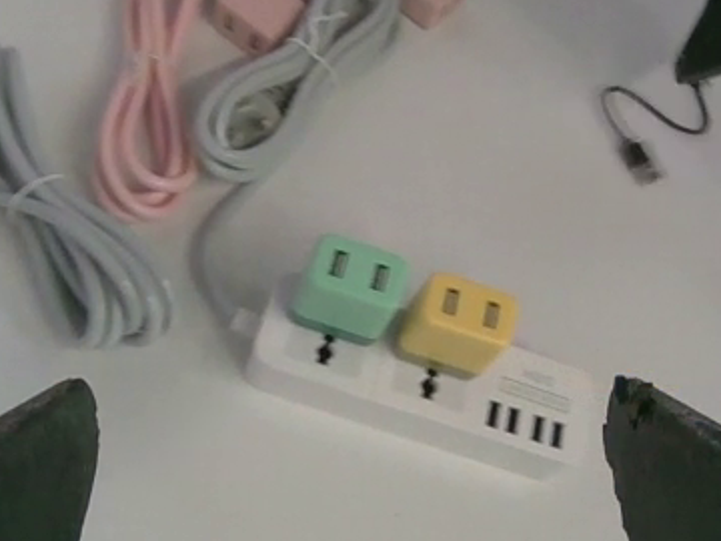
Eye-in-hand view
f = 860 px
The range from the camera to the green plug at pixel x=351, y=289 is 346 mm.
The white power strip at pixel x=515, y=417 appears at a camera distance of 390 mm.
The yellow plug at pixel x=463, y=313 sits 354 mm from the camera.
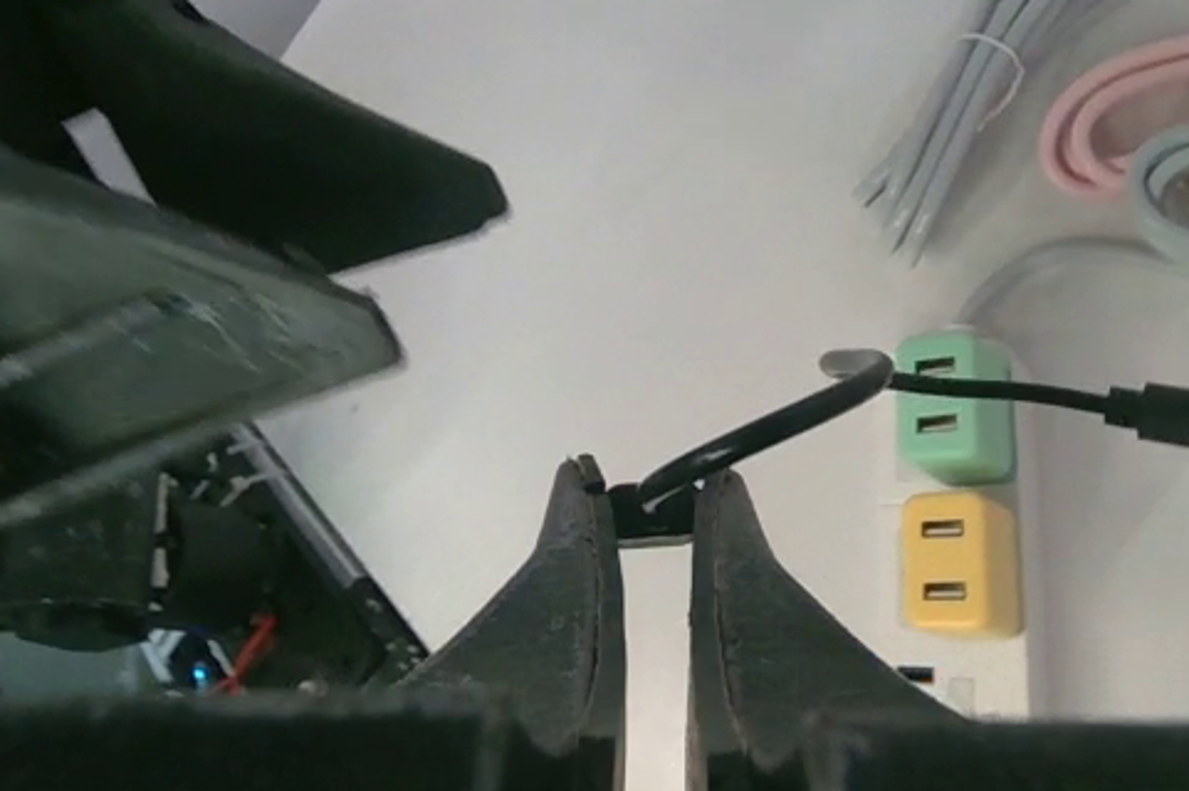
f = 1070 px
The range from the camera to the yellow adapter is 308 mm.
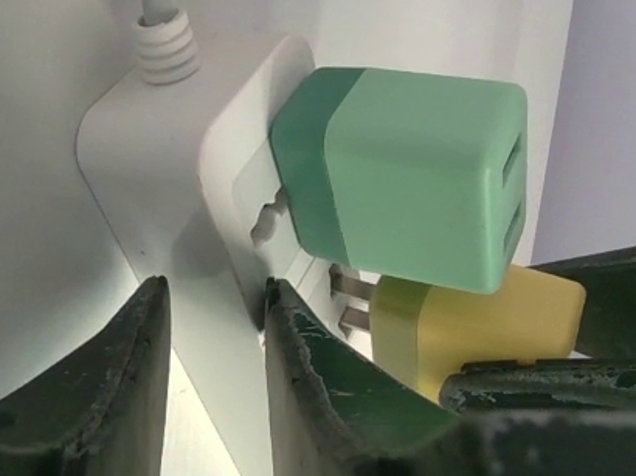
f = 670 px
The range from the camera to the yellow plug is 152 mm.
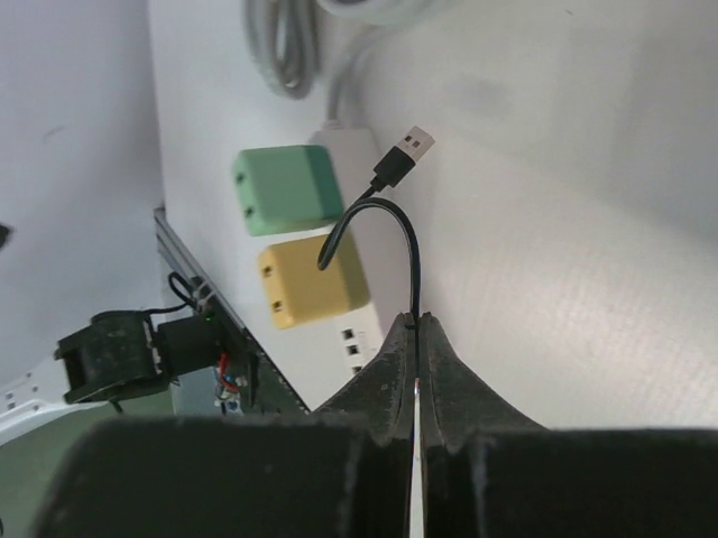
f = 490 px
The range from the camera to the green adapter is 239 mm.
